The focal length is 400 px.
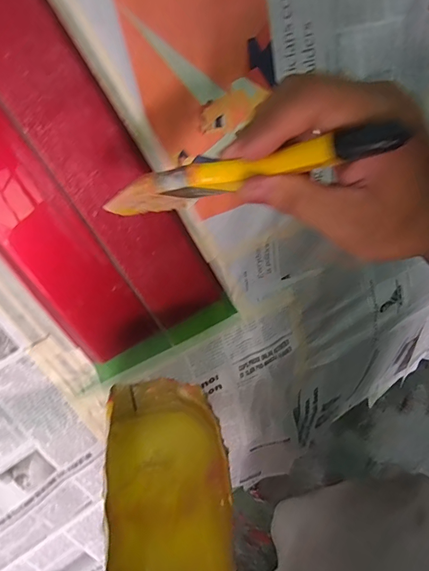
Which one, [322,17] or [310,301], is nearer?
[322,17]

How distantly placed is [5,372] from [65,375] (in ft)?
0.192

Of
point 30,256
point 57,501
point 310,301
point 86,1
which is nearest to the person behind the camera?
point 86,1

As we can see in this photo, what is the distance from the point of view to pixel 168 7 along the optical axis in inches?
12.44

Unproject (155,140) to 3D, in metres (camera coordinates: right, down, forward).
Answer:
(-0.052, -0.128, 0.356)

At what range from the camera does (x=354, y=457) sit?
134.7cm

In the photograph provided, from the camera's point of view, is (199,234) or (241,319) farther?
(241,319)

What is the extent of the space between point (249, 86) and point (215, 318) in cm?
25.1

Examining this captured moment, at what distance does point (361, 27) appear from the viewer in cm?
39.7

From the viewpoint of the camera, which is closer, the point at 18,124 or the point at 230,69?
the point at 18,124

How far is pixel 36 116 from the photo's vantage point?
0.993 feet

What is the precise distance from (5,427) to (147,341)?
0.161 m

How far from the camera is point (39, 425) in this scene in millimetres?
411

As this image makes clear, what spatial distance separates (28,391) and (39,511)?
0.143 meters

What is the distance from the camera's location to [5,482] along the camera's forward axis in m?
0.407

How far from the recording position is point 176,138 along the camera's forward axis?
36.4 cm

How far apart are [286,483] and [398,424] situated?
0.446m

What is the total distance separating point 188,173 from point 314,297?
1.132ft

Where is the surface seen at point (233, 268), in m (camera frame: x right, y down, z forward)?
(0.022, -0.020, 0.467)

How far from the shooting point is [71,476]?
0.448 metres

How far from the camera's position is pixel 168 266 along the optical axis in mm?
404

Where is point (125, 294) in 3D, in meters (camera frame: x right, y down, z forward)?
(-0.089, 0.009, 0.400)

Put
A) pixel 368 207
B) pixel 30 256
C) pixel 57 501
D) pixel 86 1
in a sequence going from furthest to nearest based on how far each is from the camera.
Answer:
1. pixel 57 501
2. pixel 30 256
3. pixel 86 1
4. pixel 368 207
